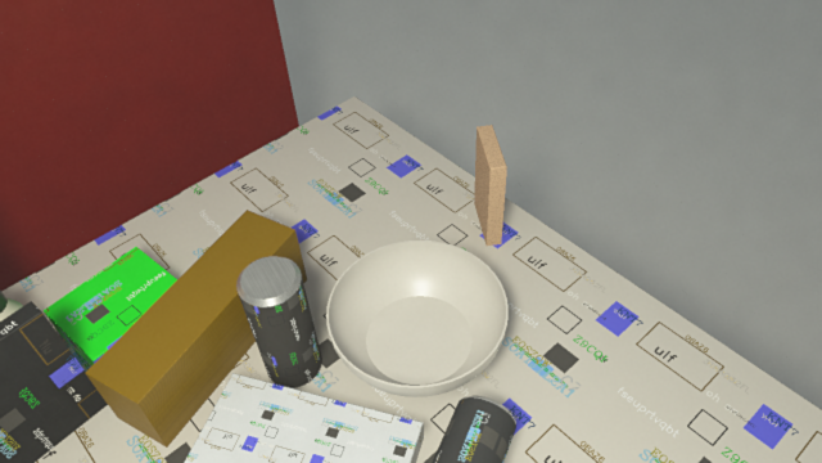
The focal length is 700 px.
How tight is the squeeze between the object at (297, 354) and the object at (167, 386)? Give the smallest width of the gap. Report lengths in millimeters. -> 24
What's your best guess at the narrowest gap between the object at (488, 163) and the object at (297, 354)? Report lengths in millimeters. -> 215
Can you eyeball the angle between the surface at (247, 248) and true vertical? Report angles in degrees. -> 90
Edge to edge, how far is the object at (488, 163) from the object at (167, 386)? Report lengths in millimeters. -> 196
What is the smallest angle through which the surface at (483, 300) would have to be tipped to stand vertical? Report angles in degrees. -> 38
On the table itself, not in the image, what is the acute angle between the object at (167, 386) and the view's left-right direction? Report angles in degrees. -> 60
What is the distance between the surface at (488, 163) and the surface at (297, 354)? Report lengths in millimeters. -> 257
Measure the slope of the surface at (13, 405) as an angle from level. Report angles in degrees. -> 90
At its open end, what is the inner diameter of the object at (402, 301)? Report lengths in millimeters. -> 162
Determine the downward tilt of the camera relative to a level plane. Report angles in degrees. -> 47
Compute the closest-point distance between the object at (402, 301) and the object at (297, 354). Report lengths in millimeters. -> 12
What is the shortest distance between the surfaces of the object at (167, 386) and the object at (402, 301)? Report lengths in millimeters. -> 60
